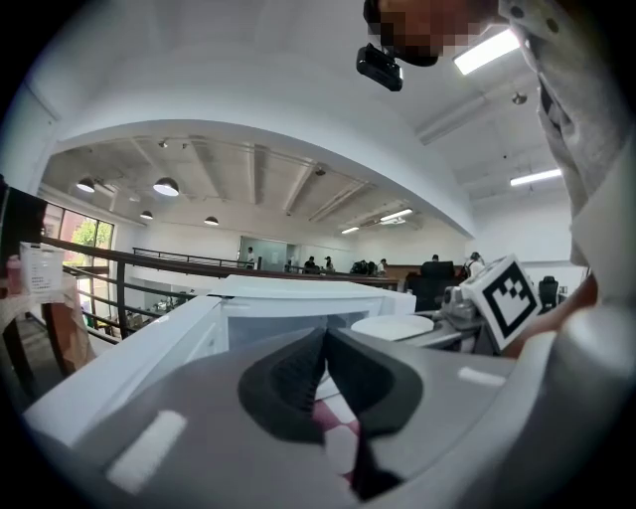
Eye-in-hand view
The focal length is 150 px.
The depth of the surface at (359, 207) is 5.3 metres.
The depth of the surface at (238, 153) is 3.1 metres.
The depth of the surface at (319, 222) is 6.2 metres.
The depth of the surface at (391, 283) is 1.5 metres.
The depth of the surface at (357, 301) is 0.3 metres.
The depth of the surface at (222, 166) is 3.5 metres.
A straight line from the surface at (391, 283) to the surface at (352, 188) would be 3.5 metres long.
